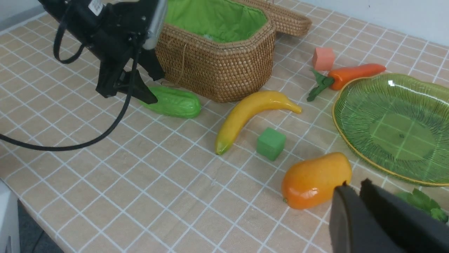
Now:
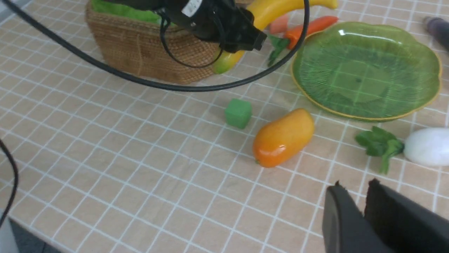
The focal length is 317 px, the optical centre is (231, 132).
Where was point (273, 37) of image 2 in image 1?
[318, 74]
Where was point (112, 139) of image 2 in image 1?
[138, 143]
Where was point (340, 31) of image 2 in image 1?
[389, 81]
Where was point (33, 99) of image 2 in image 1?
[68, 86]
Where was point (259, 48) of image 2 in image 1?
moved
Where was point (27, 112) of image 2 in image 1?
[59, 98]
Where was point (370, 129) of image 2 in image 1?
[411, 191]
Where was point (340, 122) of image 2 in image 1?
[378, 176]
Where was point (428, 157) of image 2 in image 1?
out of view
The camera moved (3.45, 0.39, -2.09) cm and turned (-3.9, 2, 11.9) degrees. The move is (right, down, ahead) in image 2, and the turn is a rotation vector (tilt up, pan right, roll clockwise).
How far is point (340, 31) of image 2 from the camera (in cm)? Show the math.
Same point in image 1: (389, 81)
Lens distortion: small
Without the rotation = (389, 81) rotated by (3.9, -2, -11.9) degrees = (362, 29)
Parallax in x = 362 − 340 = 22 px
Pixels from centre = 362 − 231 = 131 px
Depth = (focal length × move right − pixels from centre × move ahead) / parallax = (317 × 3.45 − 131 × (-2.09)) / 22 = (1093.65 − (-273.79)) / 22 = 1367.44 / 22 = 62.2 cm
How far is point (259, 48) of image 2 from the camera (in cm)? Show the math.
Same point in image 1: it moved, so can't triangulate
Estimated depth ≈ 35.2 cm
